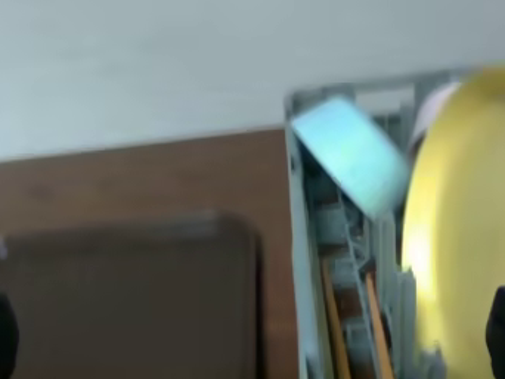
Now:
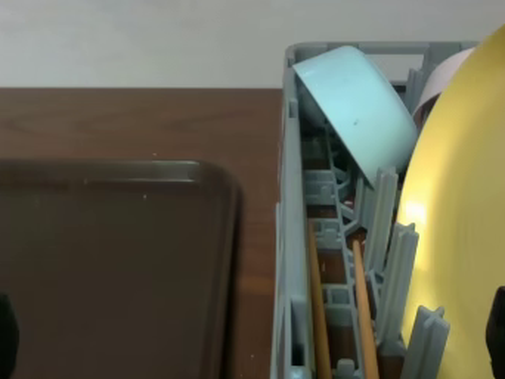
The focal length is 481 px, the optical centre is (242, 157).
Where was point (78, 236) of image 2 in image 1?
[116, 298]
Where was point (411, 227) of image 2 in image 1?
[408, 273]
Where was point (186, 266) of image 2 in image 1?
[216, 316]
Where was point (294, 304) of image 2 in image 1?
[309, 357]
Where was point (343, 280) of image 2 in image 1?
[360, 317]
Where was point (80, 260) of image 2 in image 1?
[120, 321]
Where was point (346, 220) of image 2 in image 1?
[358, 258]
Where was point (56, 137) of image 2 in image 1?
[84, 202]
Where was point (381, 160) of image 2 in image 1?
[381, 200]
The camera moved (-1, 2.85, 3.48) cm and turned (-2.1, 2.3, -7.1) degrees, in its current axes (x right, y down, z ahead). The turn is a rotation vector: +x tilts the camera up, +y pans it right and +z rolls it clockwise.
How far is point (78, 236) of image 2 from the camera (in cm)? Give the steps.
Same point in image 1: (116, 298)
Lens distortion: small
Without the rotation = (116, 298) rotated by (2.1, -2.3, 7.1) degrees = (81, 263)
Shift in y = 263 - 236 = 27 px
Pixels from centre = 263 - 157 = 106 px
Depth = (focal length × move down - pixels from centre × move ahead) / shift = (481 × 2.85 - 106 × 3.48) / 27 = (1370.85 - 368.88) / 27 = 1001.97 / 27 = 37.1 cm
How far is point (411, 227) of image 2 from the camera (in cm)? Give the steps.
Same point in image 1: (408, 273)
Lens distortion: small
Without the rotation = (408, 273) rotated by (2.1, -2.3, 7.1) degrees = (371, 271)
Shift in y = 271 - 227 = 44 px
Pixels from centre = 271 - 157 = 114 px
Depth = (focal length × move down - pixels from centre × move ahead) / shift = (481 × 2.85 - 114 × 3.48) / 44 = (1370.85 - 396.72) / 44 = 974.13 / 44 = 22.1 cm
